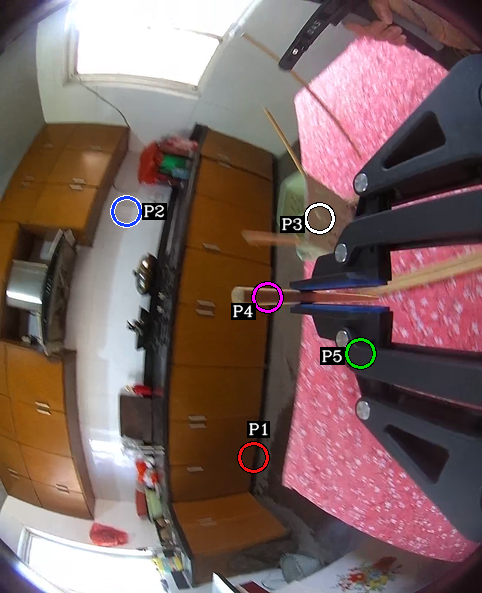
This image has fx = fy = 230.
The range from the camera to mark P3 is 30 cm.
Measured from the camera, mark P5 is 6 cm away.
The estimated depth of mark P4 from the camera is 10 cm.
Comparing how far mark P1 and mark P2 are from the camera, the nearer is mark P1.
